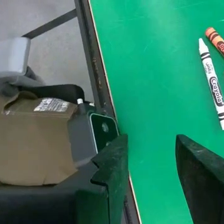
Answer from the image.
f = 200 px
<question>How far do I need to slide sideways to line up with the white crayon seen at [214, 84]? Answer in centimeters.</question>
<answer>6.1 to the right</answer>
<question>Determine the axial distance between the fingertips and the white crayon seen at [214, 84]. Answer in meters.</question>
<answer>0.088</answer>
